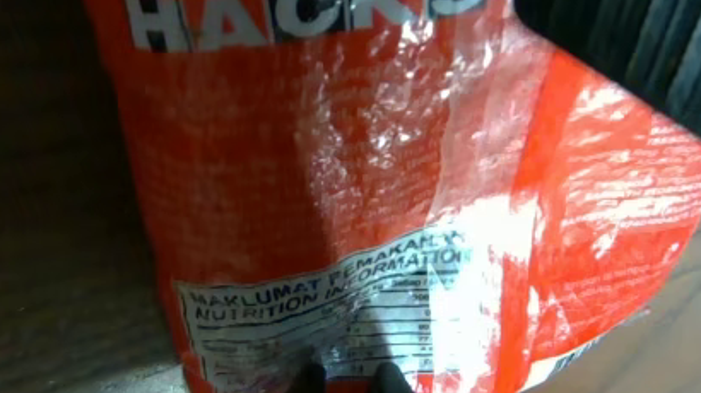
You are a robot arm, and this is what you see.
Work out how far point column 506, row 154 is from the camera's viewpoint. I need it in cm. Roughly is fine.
9 centimeters
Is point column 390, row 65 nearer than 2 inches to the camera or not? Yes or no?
no
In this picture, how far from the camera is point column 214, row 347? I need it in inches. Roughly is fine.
3 inches
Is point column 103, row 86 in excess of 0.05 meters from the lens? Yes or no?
yes
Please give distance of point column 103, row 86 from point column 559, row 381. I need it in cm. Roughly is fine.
16 centimeters
